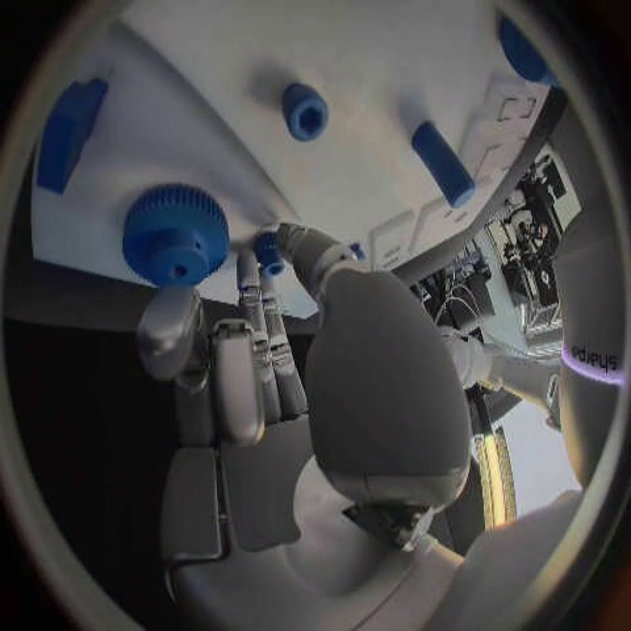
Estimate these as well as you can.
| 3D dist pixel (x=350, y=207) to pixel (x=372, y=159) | 4.1 centimetres. |
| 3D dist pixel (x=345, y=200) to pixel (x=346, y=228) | 3.8 centimetres. |
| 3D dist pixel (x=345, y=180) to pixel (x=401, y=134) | 4.0 centimetres. |
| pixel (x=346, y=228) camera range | 15.0 centimetres. |
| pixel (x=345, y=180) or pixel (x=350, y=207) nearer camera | Pixel (x=345, y=180). |
